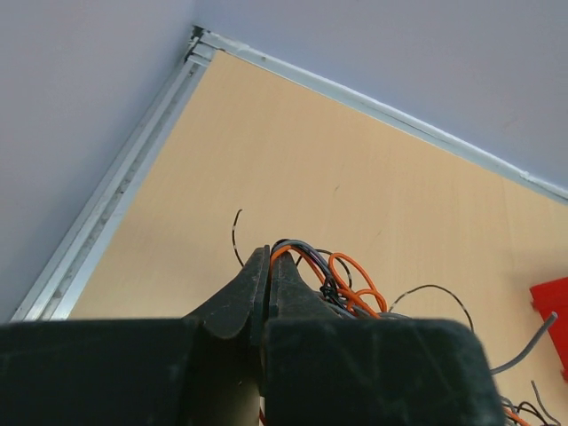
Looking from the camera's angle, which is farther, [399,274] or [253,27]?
[253,27]

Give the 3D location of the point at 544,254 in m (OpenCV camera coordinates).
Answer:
(0.396, 0.056, 0.527)

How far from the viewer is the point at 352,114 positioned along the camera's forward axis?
20.95 inches

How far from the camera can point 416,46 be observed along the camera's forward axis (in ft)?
1.561

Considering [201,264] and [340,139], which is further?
[340,139]

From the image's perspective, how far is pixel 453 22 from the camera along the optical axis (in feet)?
1.437

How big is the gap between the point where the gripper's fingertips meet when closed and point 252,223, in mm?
249

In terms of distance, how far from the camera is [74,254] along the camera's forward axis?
33.5cm

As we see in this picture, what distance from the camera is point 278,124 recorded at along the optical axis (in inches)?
18.73

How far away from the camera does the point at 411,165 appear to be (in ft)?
1.711

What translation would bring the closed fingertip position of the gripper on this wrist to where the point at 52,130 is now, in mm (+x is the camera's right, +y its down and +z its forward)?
(-179, -85, 122)

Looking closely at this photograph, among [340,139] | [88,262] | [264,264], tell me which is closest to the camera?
[264,264]

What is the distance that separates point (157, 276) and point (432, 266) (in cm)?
33.4

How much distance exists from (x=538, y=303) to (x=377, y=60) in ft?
1.333

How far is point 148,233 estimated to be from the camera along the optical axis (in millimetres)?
355

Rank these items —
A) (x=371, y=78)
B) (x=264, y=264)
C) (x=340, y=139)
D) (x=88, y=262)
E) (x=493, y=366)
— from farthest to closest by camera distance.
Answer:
(x=371, y=78)
(x=340, y=139)
(x=493, y=366)
(x=88, y=262)
(x=264, y=264)

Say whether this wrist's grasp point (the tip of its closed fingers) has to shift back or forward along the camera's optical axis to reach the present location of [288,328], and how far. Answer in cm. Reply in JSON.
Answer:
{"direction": "back", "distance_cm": 11.6}

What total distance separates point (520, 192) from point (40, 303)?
68.1cm

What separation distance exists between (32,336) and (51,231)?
1.155 feet

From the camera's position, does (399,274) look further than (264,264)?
Yes

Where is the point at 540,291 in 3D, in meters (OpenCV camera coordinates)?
(0.344, 0.099, 0.464)

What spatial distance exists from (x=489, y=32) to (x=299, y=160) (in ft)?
0.954

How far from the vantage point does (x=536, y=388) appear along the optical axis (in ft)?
1.365

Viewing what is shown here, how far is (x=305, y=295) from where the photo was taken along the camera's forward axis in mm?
93

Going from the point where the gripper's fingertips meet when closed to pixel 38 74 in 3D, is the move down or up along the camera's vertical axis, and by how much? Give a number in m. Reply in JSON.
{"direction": "up", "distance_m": 0.113}

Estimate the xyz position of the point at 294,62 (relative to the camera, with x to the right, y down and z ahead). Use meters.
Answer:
(0.012, -0.244, 0.544)

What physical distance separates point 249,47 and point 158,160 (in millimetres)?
262
